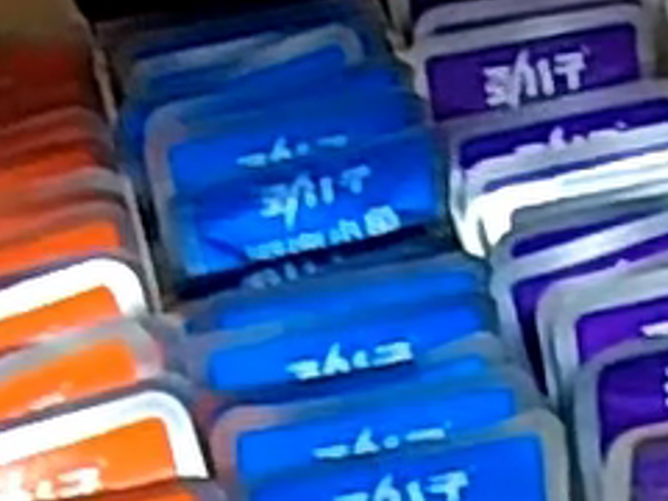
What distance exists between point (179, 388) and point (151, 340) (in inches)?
0.60

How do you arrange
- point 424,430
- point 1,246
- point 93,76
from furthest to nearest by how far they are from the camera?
1. point 93,76
2. point 1,246
3. point 424,430

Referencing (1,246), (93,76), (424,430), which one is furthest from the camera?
(93,76)

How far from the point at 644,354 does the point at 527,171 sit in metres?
0.09

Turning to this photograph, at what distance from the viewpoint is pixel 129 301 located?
40.3 cm

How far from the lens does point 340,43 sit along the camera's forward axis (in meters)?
0.46

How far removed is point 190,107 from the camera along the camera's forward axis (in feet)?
1.42

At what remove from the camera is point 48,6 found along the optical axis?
0.46 meters

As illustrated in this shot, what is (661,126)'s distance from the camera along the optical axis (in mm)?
454

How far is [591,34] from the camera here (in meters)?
0.48

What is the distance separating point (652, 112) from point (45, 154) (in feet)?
0.51

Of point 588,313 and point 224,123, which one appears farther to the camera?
point 224,123

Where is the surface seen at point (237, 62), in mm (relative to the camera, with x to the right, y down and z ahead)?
(-24, -48, 451)

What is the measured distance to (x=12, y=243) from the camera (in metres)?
0.41

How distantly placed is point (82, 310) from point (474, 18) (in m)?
0.14

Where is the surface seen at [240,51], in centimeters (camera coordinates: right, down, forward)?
(-2.3, -5.1, 45.3)

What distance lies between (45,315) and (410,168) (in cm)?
9.8

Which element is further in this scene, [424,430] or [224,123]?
[224,123]

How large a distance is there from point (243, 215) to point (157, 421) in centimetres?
6.9

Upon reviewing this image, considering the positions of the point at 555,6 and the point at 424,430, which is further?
the point at 555,6

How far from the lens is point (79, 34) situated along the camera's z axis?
1.509 feet

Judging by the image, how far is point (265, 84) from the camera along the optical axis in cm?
44.2

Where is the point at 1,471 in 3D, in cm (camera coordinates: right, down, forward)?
(-6.7, 4.5, 36.9)
